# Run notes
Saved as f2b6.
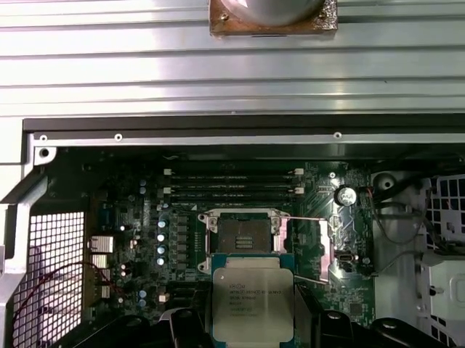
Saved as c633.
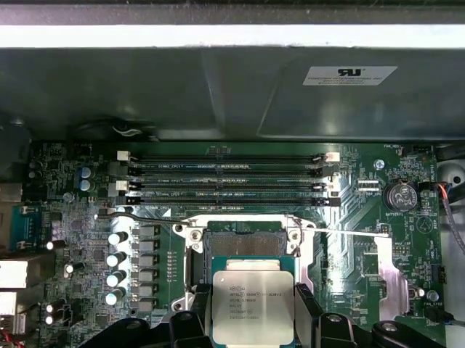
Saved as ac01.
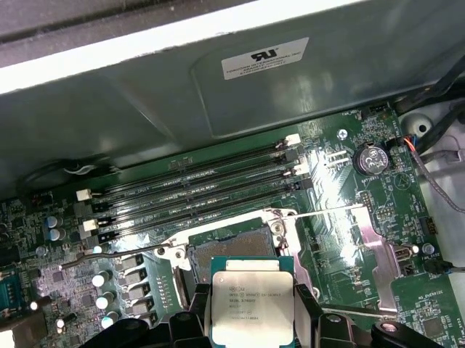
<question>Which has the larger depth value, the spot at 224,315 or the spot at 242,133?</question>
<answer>the spot at 242,133</answer>
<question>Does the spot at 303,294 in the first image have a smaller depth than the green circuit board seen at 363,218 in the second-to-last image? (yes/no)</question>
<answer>yes</answer>
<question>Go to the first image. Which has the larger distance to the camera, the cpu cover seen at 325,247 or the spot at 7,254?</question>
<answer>the cpu cover seen at 325,247</answer>
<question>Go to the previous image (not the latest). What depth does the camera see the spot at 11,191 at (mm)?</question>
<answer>185 mm</answer>
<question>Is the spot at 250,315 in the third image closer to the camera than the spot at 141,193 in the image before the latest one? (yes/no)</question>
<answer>yes</answer>
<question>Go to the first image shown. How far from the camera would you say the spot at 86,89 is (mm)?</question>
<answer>357 mm</answer>
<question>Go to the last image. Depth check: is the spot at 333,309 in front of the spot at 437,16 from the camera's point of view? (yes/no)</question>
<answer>no</answer>
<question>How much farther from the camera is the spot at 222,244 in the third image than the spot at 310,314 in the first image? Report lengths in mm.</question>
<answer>85 mm</answer>
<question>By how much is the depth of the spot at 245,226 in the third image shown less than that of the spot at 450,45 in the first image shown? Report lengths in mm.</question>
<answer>143 mm</answer>
